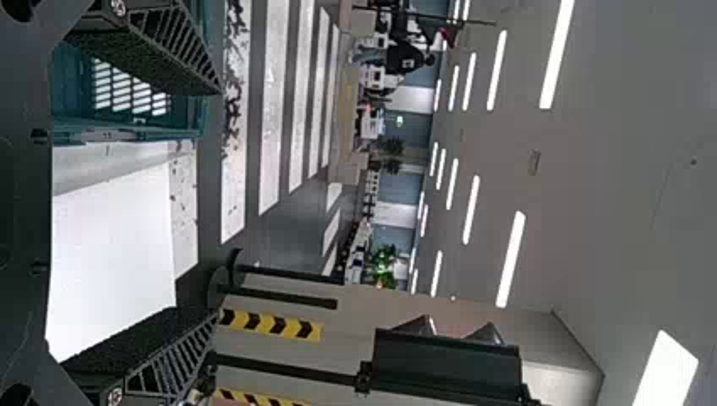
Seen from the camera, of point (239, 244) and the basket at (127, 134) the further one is point (239, 244).
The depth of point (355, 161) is 8.40 metres.
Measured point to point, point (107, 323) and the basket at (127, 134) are 0.36 metres apart.
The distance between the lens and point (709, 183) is 1.79 metres.
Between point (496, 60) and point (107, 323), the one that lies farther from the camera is point (496, 60).
